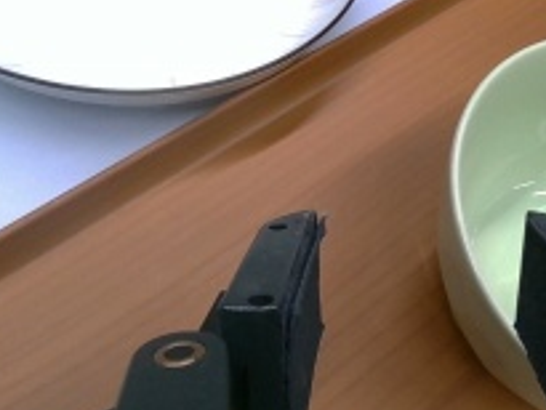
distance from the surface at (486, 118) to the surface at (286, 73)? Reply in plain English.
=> My estimate is 0.081 m.
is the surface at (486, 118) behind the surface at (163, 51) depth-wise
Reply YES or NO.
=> NO
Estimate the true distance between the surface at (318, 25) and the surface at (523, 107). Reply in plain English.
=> About 0.086 m, straight-line.
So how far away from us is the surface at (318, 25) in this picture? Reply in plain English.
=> 0.222 m.
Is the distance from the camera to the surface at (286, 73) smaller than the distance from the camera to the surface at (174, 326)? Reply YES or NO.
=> NO
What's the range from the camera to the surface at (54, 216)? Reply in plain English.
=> The depth is 0.189 m.
